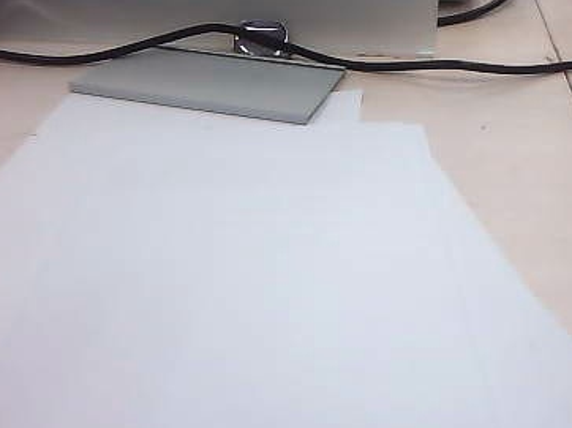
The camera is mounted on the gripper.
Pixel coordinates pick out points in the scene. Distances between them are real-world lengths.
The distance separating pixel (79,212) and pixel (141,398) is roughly fifteen centimetres.
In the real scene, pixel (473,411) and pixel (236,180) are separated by twenty-one centimetres, point to point.
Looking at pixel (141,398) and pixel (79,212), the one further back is pixel (79,212).
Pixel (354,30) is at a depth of fifty-eight centimetres.
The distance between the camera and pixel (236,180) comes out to forty-three centimetres.
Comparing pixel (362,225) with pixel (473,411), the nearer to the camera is pixel (473,411).
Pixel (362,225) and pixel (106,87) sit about twenty-four centimetres from each other.
